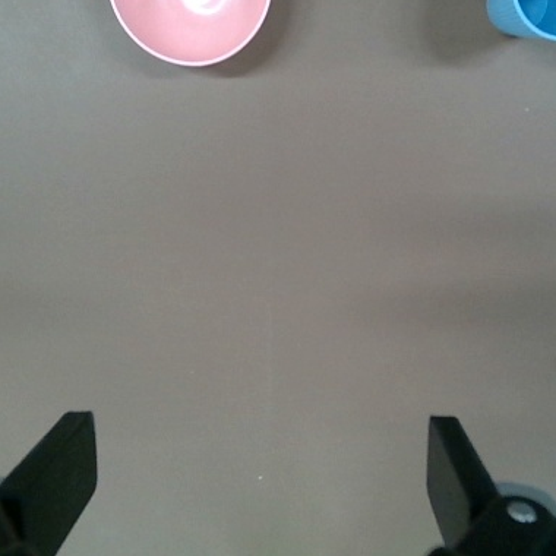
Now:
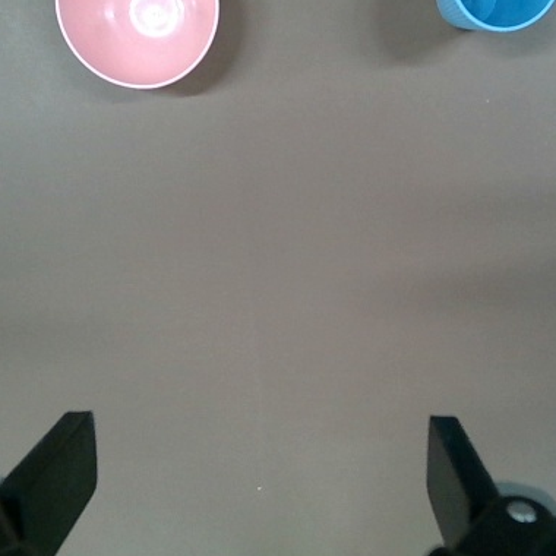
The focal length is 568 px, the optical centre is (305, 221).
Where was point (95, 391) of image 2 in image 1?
[105, 366]
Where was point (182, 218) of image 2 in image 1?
[209, 200]
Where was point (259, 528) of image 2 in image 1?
[256, 518]
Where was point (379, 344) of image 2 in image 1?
[394, 343]
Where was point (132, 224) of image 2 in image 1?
[158, 202]
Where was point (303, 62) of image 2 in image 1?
[347, 53]
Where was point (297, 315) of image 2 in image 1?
[315, 307]
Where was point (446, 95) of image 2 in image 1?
[487, 100]
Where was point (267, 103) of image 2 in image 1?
[306, 91]
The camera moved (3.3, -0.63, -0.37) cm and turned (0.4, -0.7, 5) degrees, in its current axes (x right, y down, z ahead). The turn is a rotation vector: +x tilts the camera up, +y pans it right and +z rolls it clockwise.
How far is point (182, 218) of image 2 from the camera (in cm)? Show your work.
In image 1: (209, 200)
Lens distortion: small
Corrected for the turn = (209, 200) rotated by (-0.4, 0.7, -5) degrees = (215, 212)
Disparity in x = 215 - 182 = 33 px
Pixels from centre = 215 - 305 = -90 px
Depth = (focal length * move right - pixels from centre * move ahead) / disparity = (568 * 3.3 - (-90) * (-0.37)) / 33 = (1874.4 - 33.3) / 33 = 1841.1 / 33 = 55.8 cm
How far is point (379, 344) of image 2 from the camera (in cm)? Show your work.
In image 1: (394, 343)
Lens distortion: small
Corrected for the turn = (394, 343) rotated by (-0.4, 0.7, -5) degrees = (412, 339)
Disparity in x = 412 - 379 = 33 px
Pixels from centre = 412 - 305 = 107 px
Depth = (focal length * move right - pixels from centre * move ahead) / disparity = (568 * 3.3 - 107 * (-0.37)) / 33 = (1874.4 - (-39.59)) / 33 = 1913.99 / 33 = 58.0 cm
